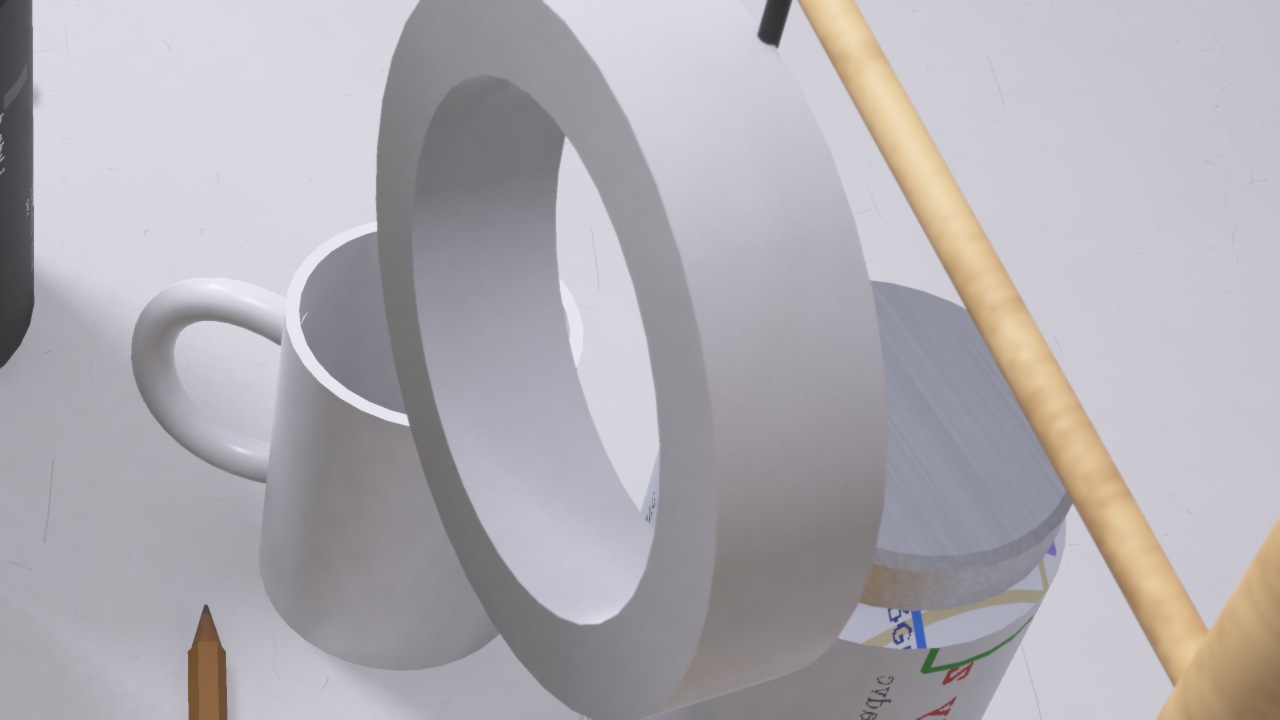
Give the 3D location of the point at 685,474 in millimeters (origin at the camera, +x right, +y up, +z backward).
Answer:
(5, -14, -265)

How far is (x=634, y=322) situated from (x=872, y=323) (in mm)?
353

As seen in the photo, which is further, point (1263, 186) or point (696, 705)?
point (1263, 186)

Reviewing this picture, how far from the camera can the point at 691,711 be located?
423 millimetres

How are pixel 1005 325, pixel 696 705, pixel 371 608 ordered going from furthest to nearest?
1. pixel 371 608
2. pixel 696 705
3. pixel 1005 325

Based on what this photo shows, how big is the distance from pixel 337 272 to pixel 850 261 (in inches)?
9.96

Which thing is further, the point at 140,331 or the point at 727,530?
the point at 140,331

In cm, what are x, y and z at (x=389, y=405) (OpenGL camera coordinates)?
(-6.2, -1.1, -54.4)

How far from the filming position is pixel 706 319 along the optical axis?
25.5cm

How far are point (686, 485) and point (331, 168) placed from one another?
0.39 metres

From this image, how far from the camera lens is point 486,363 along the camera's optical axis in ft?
1.11

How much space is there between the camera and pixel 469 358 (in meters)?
0.34

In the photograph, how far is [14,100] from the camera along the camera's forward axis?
502 mm

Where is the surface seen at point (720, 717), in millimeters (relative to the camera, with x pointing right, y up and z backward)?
(15, -68, -418)

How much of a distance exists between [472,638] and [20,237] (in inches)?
5.77

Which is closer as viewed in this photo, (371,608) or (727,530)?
(727,530)

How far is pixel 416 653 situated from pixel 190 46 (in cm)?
23.4

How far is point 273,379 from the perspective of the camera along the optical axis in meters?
0.58

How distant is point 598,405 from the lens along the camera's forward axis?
1.941 ft

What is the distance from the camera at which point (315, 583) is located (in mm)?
505

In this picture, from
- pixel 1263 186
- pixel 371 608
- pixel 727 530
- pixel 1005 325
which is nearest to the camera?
pixel 1005 325

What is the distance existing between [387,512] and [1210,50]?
0.41 meters

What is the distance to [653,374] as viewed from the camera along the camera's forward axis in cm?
26.7
